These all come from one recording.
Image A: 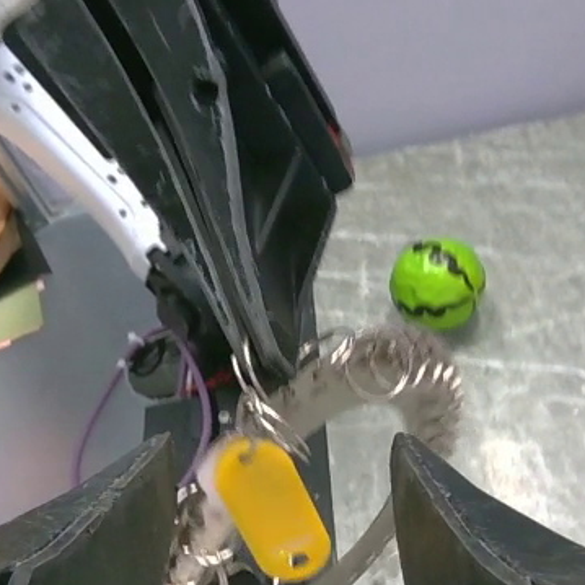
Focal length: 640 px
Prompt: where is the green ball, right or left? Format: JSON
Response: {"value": "right"}

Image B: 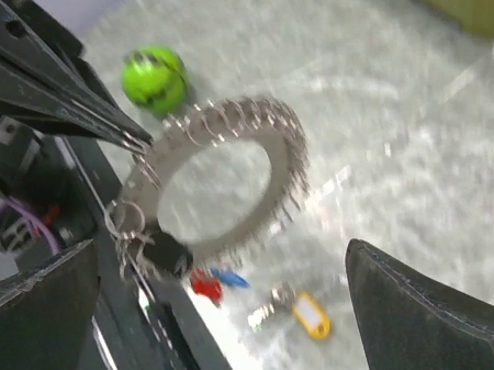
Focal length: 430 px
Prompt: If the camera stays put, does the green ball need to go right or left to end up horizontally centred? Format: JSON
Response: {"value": "right"}

